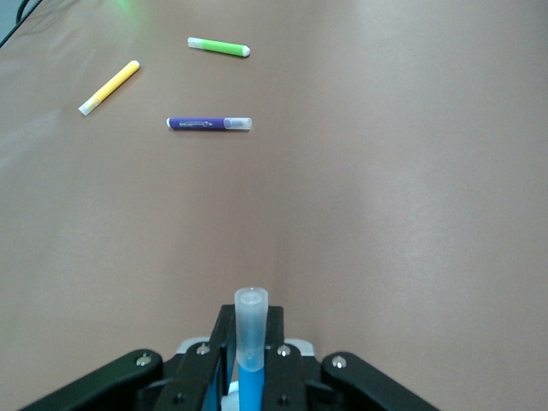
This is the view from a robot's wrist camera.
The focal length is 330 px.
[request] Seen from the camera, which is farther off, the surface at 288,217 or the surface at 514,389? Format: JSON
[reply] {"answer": "surface at 288,217"}
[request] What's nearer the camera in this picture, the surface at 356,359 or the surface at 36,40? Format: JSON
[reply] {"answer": "surface at 356,359"}
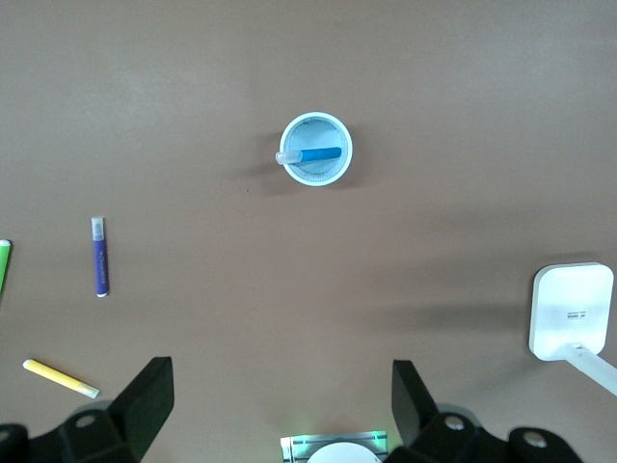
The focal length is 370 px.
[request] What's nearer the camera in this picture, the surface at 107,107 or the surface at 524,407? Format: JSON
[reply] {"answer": "surface at 107,107"}
